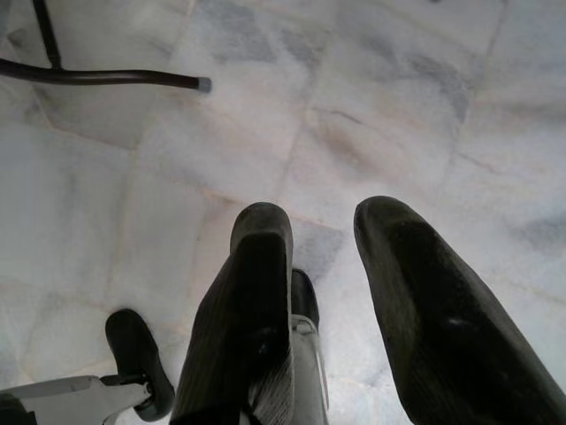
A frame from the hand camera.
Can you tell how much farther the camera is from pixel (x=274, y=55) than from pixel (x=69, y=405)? 29.0 cm.
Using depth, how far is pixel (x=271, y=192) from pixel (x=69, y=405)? 41.8 cm.
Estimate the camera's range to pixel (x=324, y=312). 63.1 cm.
